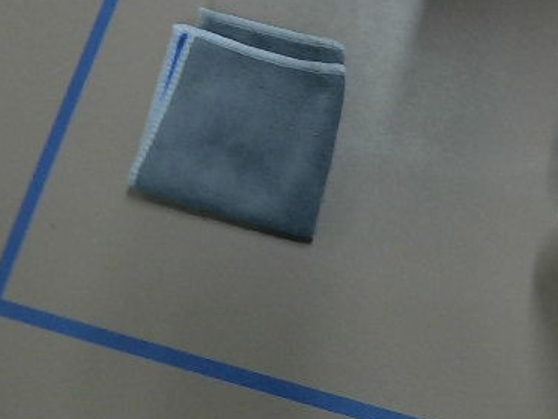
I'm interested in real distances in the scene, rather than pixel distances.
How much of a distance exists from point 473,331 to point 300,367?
0.11 meters

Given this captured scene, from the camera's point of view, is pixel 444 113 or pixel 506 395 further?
pixel 444 113

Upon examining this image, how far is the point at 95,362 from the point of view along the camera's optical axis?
441 mm

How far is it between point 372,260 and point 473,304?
69mm

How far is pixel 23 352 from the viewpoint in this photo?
1.454 ft

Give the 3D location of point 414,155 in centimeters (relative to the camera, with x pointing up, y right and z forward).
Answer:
(3.6, 9.0, 46.0)

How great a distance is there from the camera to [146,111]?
472 millimetres

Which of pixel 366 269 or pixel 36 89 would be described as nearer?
pixel 366 269

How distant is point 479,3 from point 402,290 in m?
0.21

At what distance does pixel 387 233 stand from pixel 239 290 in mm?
101

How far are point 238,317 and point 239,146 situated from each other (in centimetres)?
10.9

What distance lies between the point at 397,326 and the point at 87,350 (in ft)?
0.63

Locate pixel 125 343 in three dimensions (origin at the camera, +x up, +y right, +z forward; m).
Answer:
(-0.082, -0.094, 0.442)

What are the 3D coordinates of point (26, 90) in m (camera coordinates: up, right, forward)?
(0.081, -0.172, 0.477)

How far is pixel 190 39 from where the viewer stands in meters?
0.46

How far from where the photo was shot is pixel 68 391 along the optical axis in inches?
17.25

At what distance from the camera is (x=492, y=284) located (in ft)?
1.45

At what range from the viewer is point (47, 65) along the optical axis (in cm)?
48.0

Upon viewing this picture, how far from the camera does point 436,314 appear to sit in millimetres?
440

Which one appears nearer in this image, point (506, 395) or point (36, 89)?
point (506, 395)

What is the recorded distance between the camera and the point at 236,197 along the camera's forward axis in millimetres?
449
